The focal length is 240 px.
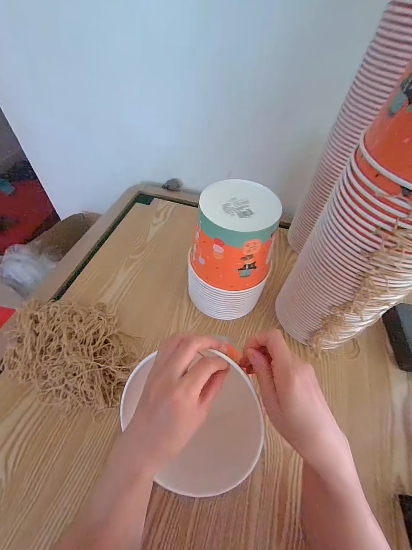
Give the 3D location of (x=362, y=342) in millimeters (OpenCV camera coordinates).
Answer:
(320, 139, 501)

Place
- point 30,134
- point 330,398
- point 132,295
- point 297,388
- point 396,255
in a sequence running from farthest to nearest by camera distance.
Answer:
point 30,134 → point 132,295 → point 330,398 → point 396,255 → point 297,388

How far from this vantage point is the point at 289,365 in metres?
0.233

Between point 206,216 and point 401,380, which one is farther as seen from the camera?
point 401,380

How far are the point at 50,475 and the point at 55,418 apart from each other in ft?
0.245

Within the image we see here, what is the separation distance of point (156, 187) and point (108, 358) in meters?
0.567

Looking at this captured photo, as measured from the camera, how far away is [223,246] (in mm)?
370

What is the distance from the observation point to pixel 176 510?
35.0 centimetres

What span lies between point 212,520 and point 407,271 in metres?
0.423

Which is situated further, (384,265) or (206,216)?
(206,216)

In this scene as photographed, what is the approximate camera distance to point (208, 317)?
52.4 cm

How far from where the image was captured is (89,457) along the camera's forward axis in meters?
0.384

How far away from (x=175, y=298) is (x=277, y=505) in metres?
0.385

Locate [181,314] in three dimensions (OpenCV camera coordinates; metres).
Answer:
(-0.053, 0.085, 0.531)

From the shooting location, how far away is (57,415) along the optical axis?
0.405 m

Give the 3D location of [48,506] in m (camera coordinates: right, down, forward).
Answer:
(-0.224, 0.328, 0.347)

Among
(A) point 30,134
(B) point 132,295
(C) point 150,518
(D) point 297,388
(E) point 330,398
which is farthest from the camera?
(A) point 30,134

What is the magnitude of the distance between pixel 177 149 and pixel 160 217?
21.78 inches

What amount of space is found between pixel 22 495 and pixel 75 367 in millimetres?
179

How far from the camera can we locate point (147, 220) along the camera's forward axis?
691 millimetres

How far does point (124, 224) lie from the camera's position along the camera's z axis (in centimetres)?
68.3

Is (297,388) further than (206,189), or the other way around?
(206,189)

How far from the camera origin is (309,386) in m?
0.234
